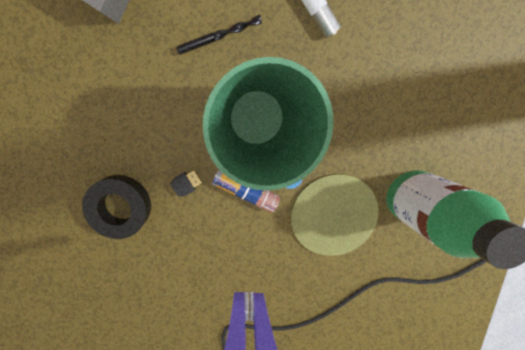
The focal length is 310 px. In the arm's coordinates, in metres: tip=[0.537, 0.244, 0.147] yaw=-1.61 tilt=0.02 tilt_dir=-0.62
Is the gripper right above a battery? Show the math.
Battery: pixel (248, 194)
Going straight down, the gripper lands at: (243, 207)
Offset right in the image ~ 0.004 m
Offset up in the image ~ 0.019 m
Image right, in the arm's axes = (cos(yaw), sin(yaw)) = (cos(-1.61), sin(-1.61)) = (-0.039, -0.999)
Image up, in the arm's axes = (-sin(yaw), cos(yaw)) = (0.999, -0.039)
Move = offset right * image right + offset up * image up = 0.004 * (-0.039, -0.999) + 0.019 * (0.999, -0.039) = (0.019, -0.005) m
Goal = tip + move = (0.537, 0.244) + (0.019, -0.005) = (0.556, 0.239) m
Distance to move = sqrt(0.019**2 + (-0.005)**2) = 0.01965 m
Lined up (within 0.02 m)? 0.01965 < 0.02, so yes
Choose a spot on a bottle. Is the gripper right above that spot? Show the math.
Bottle: pixel (459, 219)
Going straight down, the gripper lands at: (243, 207)
Offset right in the image ~ 0.150 m
Offset up in the image ~ 0.029 m (measured parallel to the ground, though from here the point appears below the landing spot)
Image right, in the arm's axes = (cos(yaw), sin(yaw)) = (cos(-1.61), sin(-1.61)) = (-0.039, -0.999)
Image up, in the arm's axes = (-sin(yaw), cos(yaw)) = (0.999, -0.039)
Move = offset right * image right + offset up * image up = 0.150 * (-0.039, -0.999) + 0.029 * (0.999, -0.039) = (0.023, -0.151) m
Goal = tip + move = (0.537, 0.244) + (0.023, -0.151) = (0.560, 0.093) m
Distance to move = sqrt(0.023**2 + (-0.151)**2) = 0.153 m
Lined up (within 0.02 m)? 0.153 >= 0.02, so no
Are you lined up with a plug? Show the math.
Plug: pixel (186, 183)
Going straight down, the gripper lands at: (243, 207)
Offset right in the image ~ -0.056 m
Offset up in the image ~ 0.026 m
Image right, in the arm's axes = (cos(yaw), sin(yaw)) = (cos(-1.61), sin(-1.61)) = (-0.039, -0.999)
Image up, in the arm's axes = (-sin(yaw), cos(yaw)) = (0.999, -0.039)
Move = offset right * image right + offset up * image up = -0.056 * (-0.039, -0.999) + 0.026 * (0.999, -0.039) = (0.028, 0.055) m
Goal = tip + move = (0.537, 0.244) + (0.028, 0.055) = (0.565, 0.299) m
Distance to move = sqrt(0.028**2 + 0.055**2) = 0.062 m
Lined up (within 0.02 m)? 0.062 >= 0.02, so no
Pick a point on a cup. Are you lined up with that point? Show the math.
Cup: pixel (268, 124)
Going straight down, the gripper lands at: (243, 207)
Offset right in the image ~ 0.020 m
Offset up in the image ~ 0.083 m
Image right, in the arm's axes = (cos(yaw), sin(yaw)) = (cos(-1.61), sin(-1.61)) = (-0.039, -0.999)
Image up, in the arm's axes = (-sin(yaw), cos(yaw)) = (0.999, -0.039)
Move = offset right * image right + offset up * image up = 0.020 * (-0.039, -0.999) + 0.083 * (0.999, -0.039) = (0.082, -0.023) m
Goal = tip + move = (0.537, 0.244) + (0.082, -0.023) = (0.619, 0.221) m
Distance to move = sqrt(0.082**2 + (-0.023)**2) = 0.085 m
Lined up (within 0.02 m)? 0.085 >= 0.02, so no
